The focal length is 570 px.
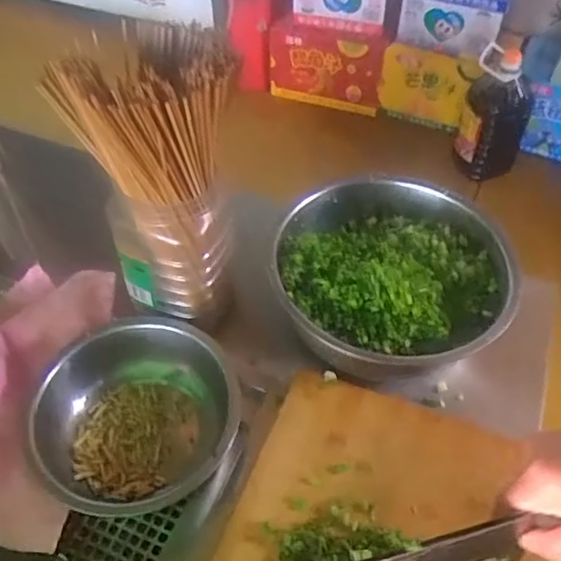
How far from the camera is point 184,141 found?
43.3 centimetres

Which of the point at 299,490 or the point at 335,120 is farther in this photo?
the point at 335,120

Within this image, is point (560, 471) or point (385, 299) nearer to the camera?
point (560, 471)

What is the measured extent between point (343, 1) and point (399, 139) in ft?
1.688

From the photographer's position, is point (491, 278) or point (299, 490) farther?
point (491, 278)

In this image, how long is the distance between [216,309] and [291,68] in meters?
1.459

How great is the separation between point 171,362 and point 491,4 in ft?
4.654

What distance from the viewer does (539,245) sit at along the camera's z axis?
1544 millimetres

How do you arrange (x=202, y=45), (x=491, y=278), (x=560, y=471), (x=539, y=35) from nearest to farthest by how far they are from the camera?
(x=560, y=471) → (x=202, y=45) → (x=491, y=278) → (x=539, y=35)

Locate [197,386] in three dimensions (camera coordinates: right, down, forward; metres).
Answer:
(-0.082, 0.105, 0.567)

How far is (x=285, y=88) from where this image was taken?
6.112 ft

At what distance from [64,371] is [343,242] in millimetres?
309

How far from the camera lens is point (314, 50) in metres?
1.813

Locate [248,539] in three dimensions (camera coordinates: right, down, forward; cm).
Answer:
(-2.6, 21.1, 46.7)

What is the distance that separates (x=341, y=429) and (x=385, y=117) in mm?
1548

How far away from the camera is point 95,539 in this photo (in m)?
0.505

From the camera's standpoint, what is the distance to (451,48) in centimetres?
160.0

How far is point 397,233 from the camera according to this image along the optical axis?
0.635m

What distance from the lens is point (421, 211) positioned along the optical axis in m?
0.649

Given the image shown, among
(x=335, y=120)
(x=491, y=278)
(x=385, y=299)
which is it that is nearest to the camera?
(x=385, y=299)

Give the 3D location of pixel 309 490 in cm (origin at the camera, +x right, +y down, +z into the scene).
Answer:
(2.6, 18.3, 50.1)

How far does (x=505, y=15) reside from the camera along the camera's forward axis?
5.095 feet

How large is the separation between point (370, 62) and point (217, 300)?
1449mm
